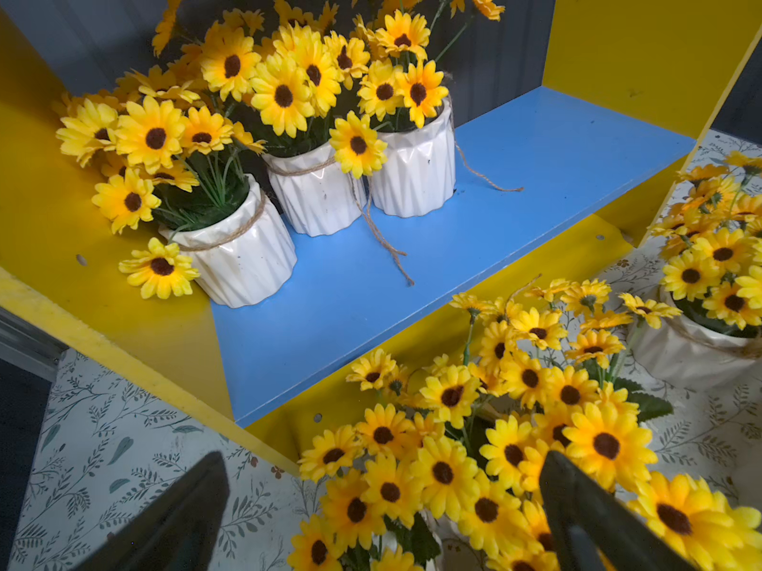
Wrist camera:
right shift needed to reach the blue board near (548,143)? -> Yes
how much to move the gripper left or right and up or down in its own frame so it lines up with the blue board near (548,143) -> Right by 0.19 meters, up by 0.06 meters
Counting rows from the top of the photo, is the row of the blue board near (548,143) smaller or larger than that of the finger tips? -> Smaller
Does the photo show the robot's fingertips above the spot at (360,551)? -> Yes
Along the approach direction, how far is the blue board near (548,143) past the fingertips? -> About 0.33 meters
